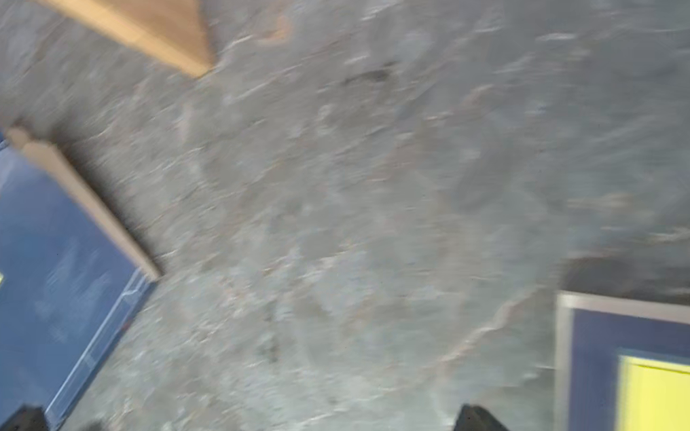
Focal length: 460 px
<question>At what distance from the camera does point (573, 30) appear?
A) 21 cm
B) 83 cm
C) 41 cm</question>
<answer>A)</answer>
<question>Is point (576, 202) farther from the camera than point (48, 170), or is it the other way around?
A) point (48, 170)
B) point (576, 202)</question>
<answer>A)</answer>
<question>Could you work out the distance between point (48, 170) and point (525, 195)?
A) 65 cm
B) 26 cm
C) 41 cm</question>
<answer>B)</answer>
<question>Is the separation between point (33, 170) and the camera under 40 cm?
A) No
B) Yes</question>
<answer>B)</answer>
